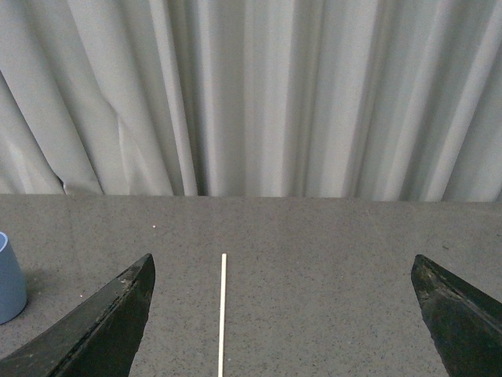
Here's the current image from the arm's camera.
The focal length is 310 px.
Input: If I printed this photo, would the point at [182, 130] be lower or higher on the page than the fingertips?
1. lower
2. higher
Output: 2.
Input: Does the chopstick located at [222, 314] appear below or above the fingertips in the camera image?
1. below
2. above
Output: 1.
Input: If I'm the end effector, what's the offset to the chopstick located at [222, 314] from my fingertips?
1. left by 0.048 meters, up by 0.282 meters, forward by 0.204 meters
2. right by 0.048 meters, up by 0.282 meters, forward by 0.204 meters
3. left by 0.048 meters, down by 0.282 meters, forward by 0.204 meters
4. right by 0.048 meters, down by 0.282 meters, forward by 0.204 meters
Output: 3.
